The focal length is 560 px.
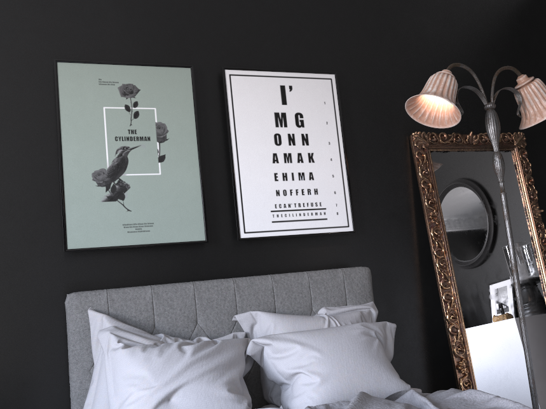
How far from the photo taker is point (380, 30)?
4022mm

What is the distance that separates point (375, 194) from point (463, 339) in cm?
109

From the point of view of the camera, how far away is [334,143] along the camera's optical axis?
367 centimetres

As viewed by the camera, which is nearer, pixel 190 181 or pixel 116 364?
pixel 116 364

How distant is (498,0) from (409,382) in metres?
2.99

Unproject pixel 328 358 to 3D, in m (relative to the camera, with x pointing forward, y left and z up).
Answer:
(2.65, -0.26, -0.73)

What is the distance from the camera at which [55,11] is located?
3.24m

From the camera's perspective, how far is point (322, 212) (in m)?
3.55

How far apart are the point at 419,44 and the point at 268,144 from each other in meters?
1.47

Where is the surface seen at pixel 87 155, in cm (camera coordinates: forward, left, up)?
(311, 103, 27)

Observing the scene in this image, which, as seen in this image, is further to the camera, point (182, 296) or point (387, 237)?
point (387, 237)

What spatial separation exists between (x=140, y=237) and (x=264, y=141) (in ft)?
3.17

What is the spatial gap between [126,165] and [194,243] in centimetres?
58

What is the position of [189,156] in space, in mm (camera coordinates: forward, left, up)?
(3317, 490, 282)

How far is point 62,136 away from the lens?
3.08 meters

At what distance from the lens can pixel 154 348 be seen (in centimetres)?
256

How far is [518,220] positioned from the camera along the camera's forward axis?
160 inches

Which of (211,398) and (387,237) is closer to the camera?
(211,398)

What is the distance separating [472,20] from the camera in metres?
4.34

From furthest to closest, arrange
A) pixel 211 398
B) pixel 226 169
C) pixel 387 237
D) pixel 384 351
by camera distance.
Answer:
pixel 387 237, pixel 226 169, pixel 384 351, pixel 211 398

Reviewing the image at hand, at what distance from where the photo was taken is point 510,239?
3242mm

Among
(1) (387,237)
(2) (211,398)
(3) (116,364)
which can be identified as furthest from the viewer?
(1) (387,237)

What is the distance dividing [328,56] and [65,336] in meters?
2.41
